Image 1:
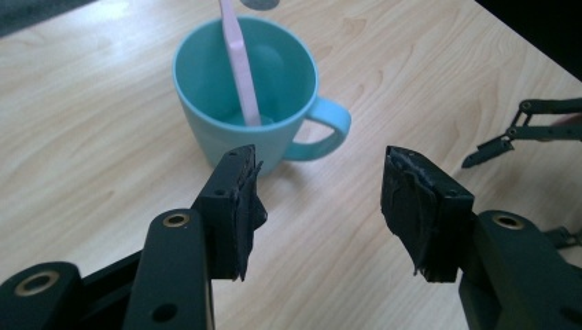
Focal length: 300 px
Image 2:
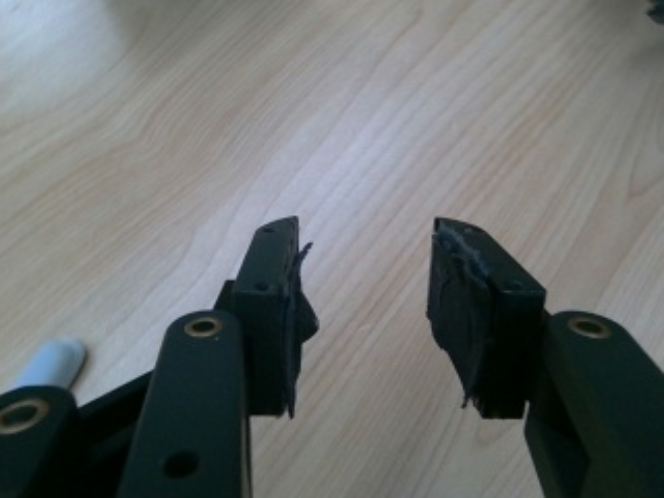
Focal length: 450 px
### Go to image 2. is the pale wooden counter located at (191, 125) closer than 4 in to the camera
nope

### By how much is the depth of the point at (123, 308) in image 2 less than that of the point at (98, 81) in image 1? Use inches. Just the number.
4.5

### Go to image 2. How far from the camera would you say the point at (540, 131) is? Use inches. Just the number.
8.1

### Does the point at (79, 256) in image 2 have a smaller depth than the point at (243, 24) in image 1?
yep

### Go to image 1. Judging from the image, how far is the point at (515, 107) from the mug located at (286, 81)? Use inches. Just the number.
11.7

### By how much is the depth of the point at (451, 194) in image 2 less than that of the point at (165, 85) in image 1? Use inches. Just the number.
3.8

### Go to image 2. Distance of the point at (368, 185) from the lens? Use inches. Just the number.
7.4

